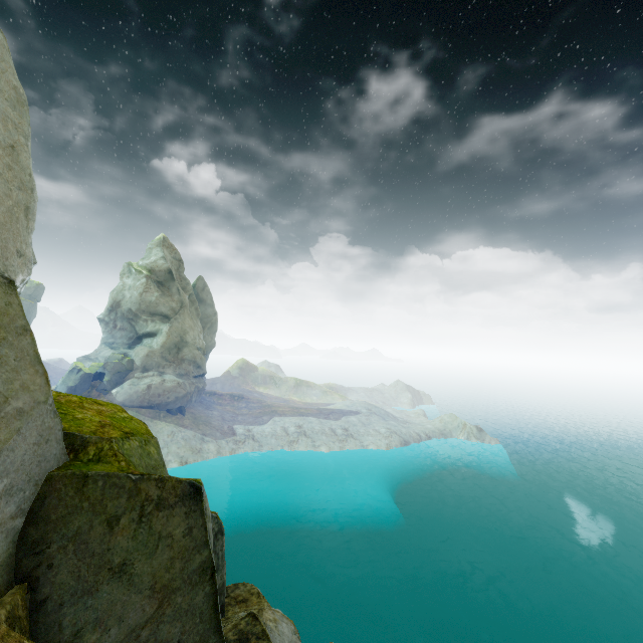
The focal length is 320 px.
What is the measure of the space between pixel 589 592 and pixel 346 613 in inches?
1056

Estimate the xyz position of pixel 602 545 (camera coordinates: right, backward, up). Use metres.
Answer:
(36.19, -41.44, -28.81)

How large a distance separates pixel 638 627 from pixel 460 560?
610 inches

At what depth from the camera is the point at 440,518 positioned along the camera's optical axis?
153 ft

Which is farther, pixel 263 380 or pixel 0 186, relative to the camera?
pixel 263 380

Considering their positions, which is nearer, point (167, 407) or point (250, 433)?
point (167, 407)

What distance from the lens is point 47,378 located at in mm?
7426

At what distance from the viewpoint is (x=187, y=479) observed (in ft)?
27.7

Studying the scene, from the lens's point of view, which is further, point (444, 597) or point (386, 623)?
point (444, 597)

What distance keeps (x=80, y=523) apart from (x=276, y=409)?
164 ft

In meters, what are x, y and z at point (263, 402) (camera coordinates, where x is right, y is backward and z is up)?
(-10.95, -60.94, -15.33)

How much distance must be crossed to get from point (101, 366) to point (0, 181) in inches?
1554

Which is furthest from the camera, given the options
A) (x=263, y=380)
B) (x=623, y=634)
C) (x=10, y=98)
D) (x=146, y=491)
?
(x=263, y=380)

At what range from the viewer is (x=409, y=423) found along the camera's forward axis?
6194 cm

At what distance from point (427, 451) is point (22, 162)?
57870 mm

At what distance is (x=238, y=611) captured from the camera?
11.4 metres

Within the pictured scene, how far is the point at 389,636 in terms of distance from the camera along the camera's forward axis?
28250 millimetres

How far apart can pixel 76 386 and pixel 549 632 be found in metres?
56.0

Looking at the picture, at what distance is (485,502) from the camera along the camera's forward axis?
49844mm

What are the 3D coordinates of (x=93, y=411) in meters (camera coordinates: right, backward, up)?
(-7.07, -9.99, -2.79)

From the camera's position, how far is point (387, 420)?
58.5 metres

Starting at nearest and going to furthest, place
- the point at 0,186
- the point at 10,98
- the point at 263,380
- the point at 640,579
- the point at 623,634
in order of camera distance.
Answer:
1. the point at 0,186
2. the point at 10,98
3. the point at 623,634
4. the point at 640,579
5. the point at 263,380

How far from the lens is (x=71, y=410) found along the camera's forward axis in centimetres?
940
